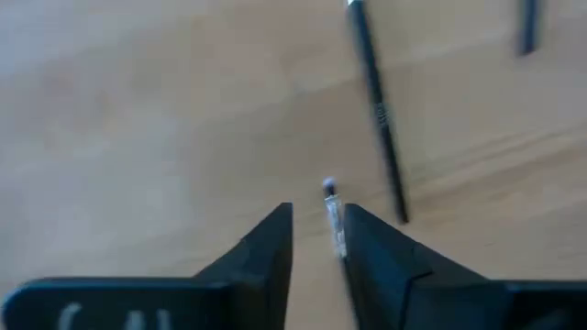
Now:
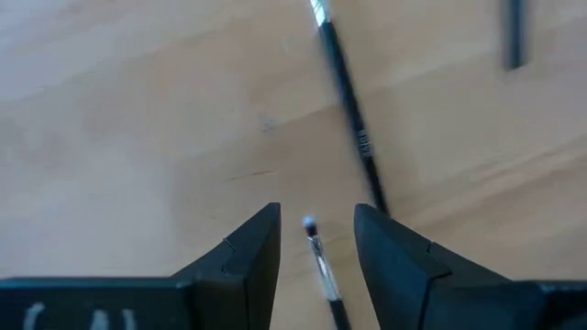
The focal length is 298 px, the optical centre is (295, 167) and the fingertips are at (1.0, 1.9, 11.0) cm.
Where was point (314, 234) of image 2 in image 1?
[332, 194]
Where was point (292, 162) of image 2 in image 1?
[316, 127]
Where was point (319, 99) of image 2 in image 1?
[345, 71]
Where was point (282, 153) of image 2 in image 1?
[307, 119]
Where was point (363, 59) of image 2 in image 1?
[388, 37]
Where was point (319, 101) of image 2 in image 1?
[345, 73]
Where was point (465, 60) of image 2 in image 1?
[481, 43]
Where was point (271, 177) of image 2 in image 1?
[297, 140]
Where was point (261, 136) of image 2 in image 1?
[290, 102]
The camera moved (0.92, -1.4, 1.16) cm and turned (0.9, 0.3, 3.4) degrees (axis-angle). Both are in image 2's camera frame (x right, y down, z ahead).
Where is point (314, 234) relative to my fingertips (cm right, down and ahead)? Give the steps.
Same point in image 1: (332, 194)
Lens distortion: small
Corrected for the turn = (332, 194) rotated by (-0.9, -0.3, -3.4) degrees = (332, 197)
Disparity in y = 197 − 234 = -37 px
Pixels from centre = 197 − 167 = 30 px
Depth = (focal length × move down − pixels from centre × move ahead) ÷ disparity = (298 × (-1.4) − 30 × 1.16) ÷ (-37) = (-417.2 − 34.8) ÷ (-37) = -452 ÷ (-37) = 12.2 cm
Right of the camera = (x − centre x) × depth ÷ focal length = (314 − 295) × 12.2 ÷ 298 = 0.8 cm
Down from the camera = (y − centre y) × depth ÷ focal length = (234 − 167) × 12.2 ÷ 298 = 2.7 cm
From the fingertips = (right, down, depth) − fingertips = (0.8, 2.7, 12.2) − (1.0, 1.9, 11.0) = (-0.2, 0.8, 1.2) cm
Between the fingers? maybe
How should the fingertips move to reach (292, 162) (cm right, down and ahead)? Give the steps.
Same point in image 1: (316, 127)
Lens distortion: small
Corrected for the turn = (316, 127) rotated by (-0.9, -0.3, -3.4) degrees = (312, 131)
Disparity in y = 131 − 162 = -31 px
Pixels from centre = 131 − 167 = -36 px
Depth = (focal length × move down − pixels from centre × move ahead) ÷ disparity = (298 × (-1.4) − (-36) × 1.16) ÷ (-31) = (-417.2 − (-41.76)) ÷ (-31) = -375.44 ÷ (-31) = 12.1 cm
Right of the camera = (x − centre x) × depth ÷ focal length = (292 − 295) × 12.1 ÷ 298 = -0.1 cm
Down from the camera = (y − centre y) × depth ÷ focal length = (162 − 167) × 12.1 ÷ 298 = -0.2 cm
From the fingertips = (right, down, depth) − fingertips = (-0.1, -0.2, 12.1) − (1.0, 1.9, 11.0) = (-1.1, -2.1, 1.1) cm
Between the fingers? no
